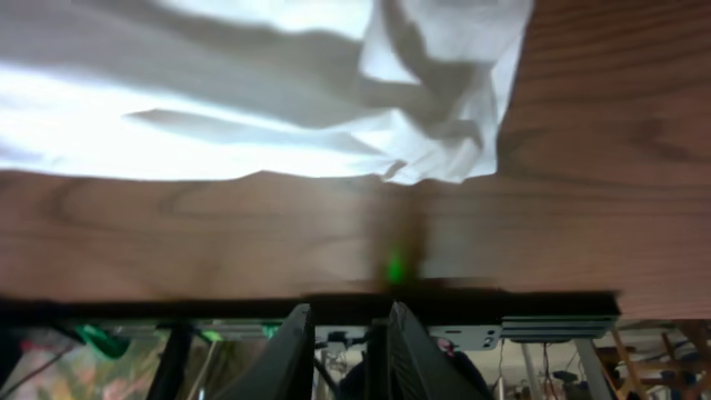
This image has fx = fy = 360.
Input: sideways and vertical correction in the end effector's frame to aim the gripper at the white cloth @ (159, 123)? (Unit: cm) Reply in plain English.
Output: Aligning the claw with the white cloth @ (159, 123) in the gripper's own frame takes 10.3 centimeters left and 2.8 centimeters up.
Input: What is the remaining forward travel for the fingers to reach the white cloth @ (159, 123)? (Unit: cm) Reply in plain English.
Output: Along where the gripper points, the separation between its tips and the white cloth is 11.8 centimeters.
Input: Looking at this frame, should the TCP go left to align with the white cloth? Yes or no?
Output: Yes.
